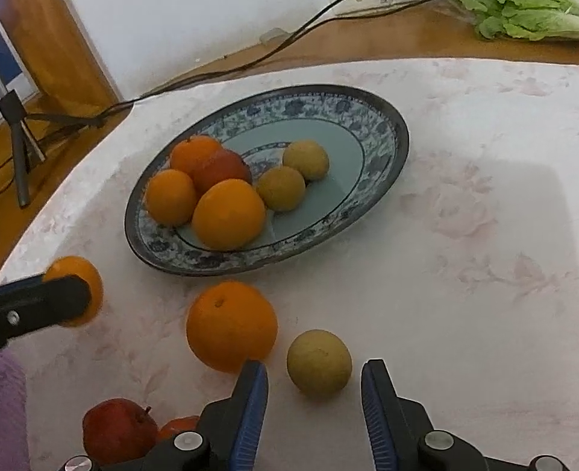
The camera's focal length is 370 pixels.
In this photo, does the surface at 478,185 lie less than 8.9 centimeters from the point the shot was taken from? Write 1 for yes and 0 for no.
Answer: 0
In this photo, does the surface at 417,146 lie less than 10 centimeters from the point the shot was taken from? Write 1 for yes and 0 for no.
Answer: 0
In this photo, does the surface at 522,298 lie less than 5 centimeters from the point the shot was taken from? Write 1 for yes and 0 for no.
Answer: 0
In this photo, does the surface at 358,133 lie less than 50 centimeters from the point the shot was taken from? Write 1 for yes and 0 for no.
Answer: 1
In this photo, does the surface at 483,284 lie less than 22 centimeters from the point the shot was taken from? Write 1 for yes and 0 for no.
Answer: 1
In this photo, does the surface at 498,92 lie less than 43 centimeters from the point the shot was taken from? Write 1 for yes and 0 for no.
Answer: 1
